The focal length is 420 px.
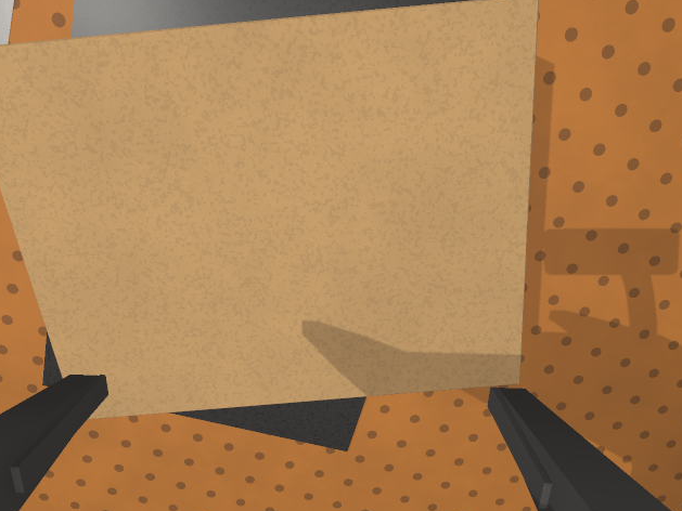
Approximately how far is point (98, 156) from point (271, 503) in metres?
0.30

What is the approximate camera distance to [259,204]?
0.20 meters

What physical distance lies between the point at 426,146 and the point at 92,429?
1.043ft

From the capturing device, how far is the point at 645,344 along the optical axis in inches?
12.04

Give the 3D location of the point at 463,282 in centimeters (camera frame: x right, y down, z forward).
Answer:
(6.1, 1.3, 21.1)

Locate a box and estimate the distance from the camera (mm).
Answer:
[277,202], 197 mm

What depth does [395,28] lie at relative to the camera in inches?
6.93

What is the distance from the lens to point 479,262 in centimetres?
20.8

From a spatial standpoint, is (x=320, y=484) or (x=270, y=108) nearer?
(x=270, y=108)

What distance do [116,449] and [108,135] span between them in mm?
256

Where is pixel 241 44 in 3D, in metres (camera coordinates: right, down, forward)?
(-0.042, -0.088, 0.177)

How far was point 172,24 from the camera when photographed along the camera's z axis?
0.779ft

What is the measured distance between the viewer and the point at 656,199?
0.898 feet

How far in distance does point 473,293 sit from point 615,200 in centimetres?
13.7

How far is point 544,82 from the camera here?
25.1 cm

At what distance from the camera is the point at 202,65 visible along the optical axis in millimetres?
179

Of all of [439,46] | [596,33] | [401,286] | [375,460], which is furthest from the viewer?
[375,460]

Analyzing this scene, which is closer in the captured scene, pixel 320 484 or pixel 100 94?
pixel 100 94
